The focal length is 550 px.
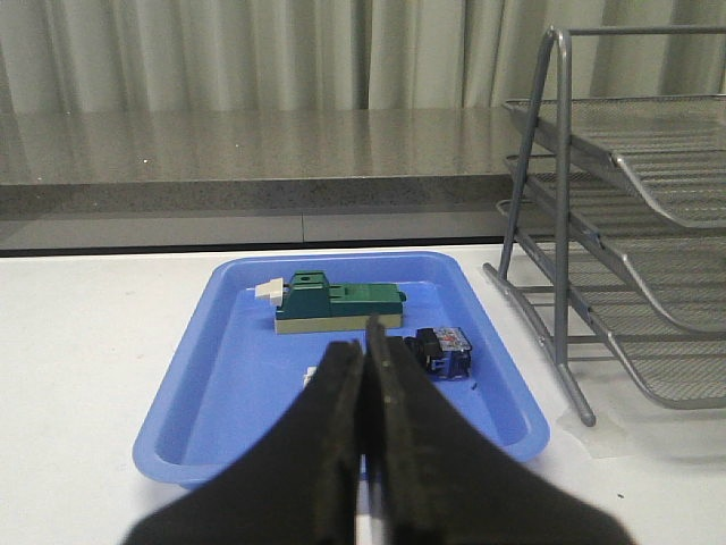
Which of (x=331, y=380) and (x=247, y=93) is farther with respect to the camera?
(x=247, y=93)

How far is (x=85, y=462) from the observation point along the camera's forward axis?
1.242 feet

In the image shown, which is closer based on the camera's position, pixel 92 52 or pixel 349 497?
pixel 349 497

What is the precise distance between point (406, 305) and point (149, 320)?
10.24 inches

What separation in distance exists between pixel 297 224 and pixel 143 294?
20.7cm

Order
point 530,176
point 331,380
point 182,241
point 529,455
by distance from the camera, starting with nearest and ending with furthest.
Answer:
point 331,380 < point 529,455 < point 530,176 < point 182,241

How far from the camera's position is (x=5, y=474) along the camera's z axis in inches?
14.55

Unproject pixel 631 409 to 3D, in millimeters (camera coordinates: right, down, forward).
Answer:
(202, 122, 423)

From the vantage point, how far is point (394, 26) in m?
1.24

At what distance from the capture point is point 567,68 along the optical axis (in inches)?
16.46

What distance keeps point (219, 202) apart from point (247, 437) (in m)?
0.38

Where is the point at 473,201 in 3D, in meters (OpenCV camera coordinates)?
(0.142, -0.059, 0.719)

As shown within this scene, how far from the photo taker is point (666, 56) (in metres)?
1.21

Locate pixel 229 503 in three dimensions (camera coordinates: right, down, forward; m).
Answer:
(-0.015, 0.029, 0.064)

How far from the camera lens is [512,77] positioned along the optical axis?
127.7 centimetres

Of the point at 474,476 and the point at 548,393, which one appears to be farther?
the point at 548,393

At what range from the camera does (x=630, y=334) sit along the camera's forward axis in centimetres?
48.8

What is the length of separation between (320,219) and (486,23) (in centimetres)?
74.7

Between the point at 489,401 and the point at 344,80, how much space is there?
3.244 feet

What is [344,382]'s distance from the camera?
9.7 centimetres

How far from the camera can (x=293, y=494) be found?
6.5 centimetres

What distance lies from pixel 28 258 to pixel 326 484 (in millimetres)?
772

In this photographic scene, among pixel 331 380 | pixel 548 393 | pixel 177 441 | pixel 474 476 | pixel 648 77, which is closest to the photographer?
pixel 474 476
